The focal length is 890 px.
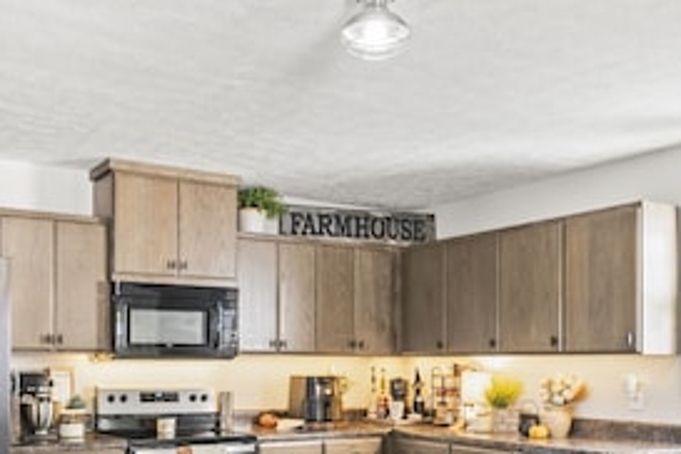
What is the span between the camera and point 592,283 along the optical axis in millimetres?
4734

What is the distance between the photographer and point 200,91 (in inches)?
148

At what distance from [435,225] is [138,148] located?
8.30 feet

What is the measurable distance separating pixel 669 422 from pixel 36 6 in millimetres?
3617

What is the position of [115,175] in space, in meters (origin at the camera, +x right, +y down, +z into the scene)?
(-1.22, -0.27, 4.88)

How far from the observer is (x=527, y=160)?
507 centimetres

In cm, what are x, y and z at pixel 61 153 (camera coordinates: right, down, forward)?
(-148, -38, 479)

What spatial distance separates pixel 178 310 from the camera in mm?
5015

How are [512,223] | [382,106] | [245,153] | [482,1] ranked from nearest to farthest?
[482,1] → [382,106] → [245,153] → [512,223]

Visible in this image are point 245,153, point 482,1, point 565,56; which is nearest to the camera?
point 482,1

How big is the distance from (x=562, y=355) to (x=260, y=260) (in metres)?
1.90

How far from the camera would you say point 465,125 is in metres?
4.32

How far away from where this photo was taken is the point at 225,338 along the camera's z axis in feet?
16.9

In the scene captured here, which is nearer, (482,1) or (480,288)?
(482,1)

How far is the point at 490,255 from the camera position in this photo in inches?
212

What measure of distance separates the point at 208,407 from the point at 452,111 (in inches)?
91.0

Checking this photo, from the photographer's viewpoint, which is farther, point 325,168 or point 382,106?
point 325,168

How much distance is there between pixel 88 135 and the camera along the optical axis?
4.45m

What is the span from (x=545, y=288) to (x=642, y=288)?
615mm

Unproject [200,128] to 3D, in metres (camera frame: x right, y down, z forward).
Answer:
(-0.67, -0.46, 4.34)

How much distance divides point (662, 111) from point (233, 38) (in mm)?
2019

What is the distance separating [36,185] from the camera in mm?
5050
